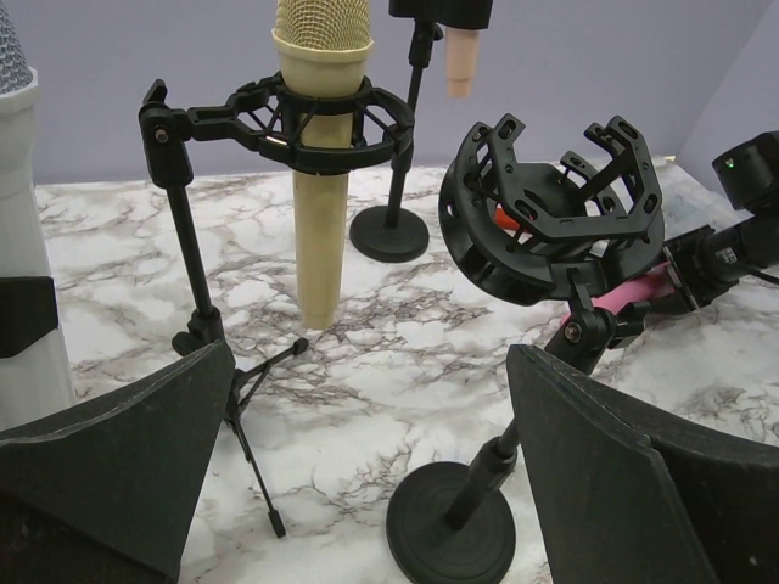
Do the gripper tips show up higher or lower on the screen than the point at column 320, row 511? The gripper tips are higher in the picture.
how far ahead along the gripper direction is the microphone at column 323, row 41 Still 5.9 inches.
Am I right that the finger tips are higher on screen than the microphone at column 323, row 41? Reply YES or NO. NO.
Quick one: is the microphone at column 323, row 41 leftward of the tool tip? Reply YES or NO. YES
